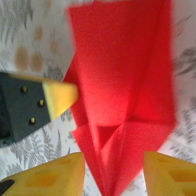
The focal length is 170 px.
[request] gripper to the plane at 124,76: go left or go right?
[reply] Right.
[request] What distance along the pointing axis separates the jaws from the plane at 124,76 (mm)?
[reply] 74 millimetres.
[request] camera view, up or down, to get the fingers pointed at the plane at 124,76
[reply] Up.
